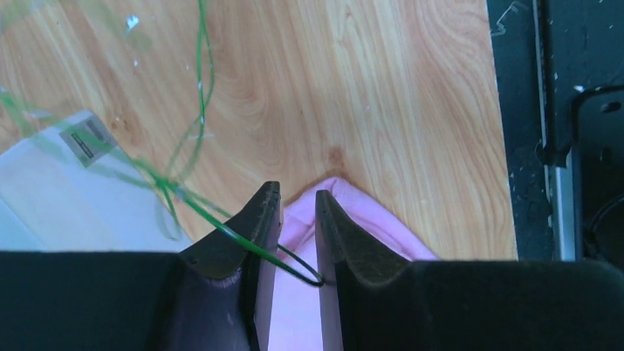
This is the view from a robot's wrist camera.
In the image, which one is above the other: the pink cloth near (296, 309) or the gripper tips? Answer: the gripper tips
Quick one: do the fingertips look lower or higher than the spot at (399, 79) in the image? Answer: lower
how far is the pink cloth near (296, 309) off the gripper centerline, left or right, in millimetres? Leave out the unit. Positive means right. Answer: -2
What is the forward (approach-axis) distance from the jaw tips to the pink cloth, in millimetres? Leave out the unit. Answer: 16
